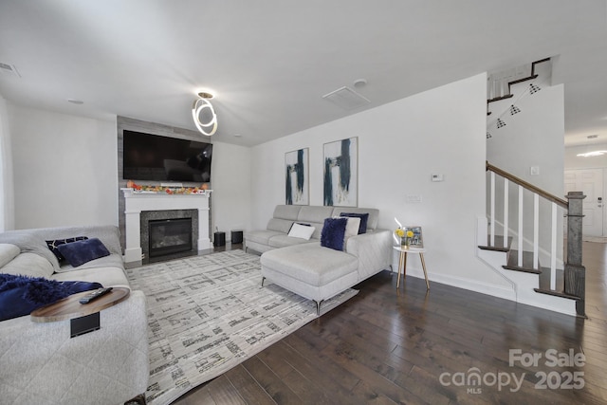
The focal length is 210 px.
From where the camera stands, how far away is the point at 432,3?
5.32ft

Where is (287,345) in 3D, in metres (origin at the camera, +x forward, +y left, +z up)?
(1.69, 0.12, -1.13)

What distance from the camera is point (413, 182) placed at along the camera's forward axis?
123 inches

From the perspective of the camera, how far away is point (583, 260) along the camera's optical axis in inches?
150

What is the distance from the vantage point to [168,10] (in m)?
1.67

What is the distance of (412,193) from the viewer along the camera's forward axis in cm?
314

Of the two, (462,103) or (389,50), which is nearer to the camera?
(389,50)

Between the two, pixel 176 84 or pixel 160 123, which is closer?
pixel 176 84

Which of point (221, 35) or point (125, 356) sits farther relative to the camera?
point (221, 35)

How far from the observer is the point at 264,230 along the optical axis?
4.61 meters

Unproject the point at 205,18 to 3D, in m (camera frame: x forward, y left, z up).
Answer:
(1.75, 0.80, 1.50)

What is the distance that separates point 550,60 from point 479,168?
4.88 feet

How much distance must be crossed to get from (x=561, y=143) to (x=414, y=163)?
201 cm

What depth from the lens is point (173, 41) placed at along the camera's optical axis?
6.56 feet

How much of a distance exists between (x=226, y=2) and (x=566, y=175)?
953cm

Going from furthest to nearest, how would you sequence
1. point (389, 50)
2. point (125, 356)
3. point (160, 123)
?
point (160, 123), point (389, 50), point (125, 356)

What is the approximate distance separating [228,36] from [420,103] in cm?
258

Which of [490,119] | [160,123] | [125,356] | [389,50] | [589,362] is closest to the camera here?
[125,356]

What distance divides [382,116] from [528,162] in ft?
7.39

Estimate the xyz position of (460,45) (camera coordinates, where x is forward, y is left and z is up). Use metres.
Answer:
(2.07, -1.52, 1.52)

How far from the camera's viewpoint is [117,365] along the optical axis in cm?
107

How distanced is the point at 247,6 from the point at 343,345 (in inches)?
108

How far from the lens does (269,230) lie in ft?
15.3
